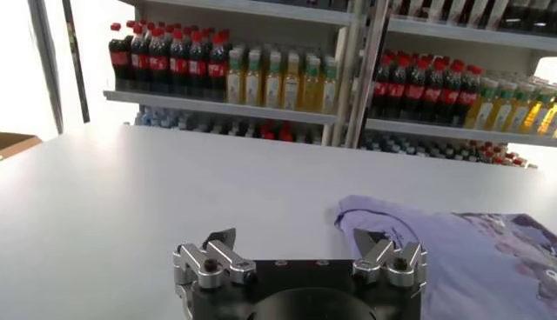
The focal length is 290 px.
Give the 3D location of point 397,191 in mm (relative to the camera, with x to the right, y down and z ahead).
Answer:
(192, 44, 464)

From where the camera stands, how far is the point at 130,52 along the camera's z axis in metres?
1.033

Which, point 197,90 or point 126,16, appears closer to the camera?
point 197,90

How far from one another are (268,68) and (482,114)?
857mm

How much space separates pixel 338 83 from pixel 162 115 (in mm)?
789

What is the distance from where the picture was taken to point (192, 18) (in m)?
1.279

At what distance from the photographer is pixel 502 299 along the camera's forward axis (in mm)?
267

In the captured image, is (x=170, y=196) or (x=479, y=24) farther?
(x=479, y=24)

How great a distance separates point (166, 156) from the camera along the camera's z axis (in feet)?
1.595

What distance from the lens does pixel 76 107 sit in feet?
5.822

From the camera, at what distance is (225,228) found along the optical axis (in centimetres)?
34.0

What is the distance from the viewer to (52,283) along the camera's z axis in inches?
9.81

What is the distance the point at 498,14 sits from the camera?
100.7cm

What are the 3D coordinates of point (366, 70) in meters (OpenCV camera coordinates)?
(0.290, -0.308, 0.941)

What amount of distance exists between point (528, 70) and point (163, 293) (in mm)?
1827

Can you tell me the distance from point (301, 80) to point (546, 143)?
3.344 feet

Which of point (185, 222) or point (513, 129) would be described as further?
point (513, 129)

